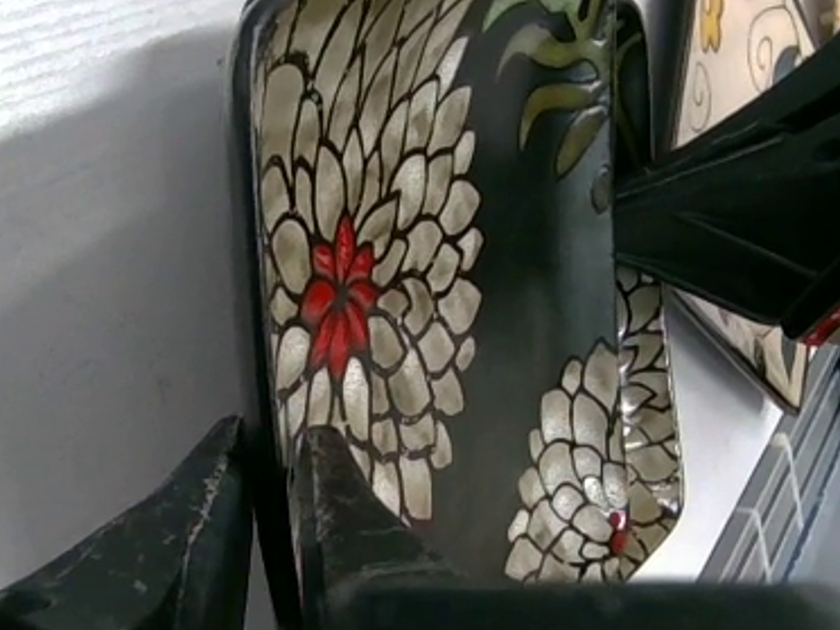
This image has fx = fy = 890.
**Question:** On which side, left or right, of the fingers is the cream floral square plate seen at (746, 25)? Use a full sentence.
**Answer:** Measured against the claw, the cream floral square plate seen at (746, 25) lies right.

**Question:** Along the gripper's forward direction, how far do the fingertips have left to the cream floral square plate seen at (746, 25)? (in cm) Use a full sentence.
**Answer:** The fingertips would draw even with the cream floral square plate seen at (746, 25) after a forward move of 32.1 cm.

